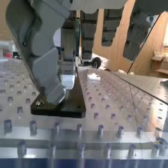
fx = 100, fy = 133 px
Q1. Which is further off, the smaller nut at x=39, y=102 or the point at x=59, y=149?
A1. smaller nut at x=39, y=102

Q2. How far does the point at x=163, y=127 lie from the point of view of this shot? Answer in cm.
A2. 13.6

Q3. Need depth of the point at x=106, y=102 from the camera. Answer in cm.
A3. 18.4

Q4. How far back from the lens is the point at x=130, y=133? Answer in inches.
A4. 4.6

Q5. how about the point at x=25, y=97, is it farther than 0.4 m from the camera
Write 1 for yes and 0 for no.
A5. 0

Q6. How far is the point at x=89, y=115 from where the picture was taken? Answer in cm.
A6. 13.8

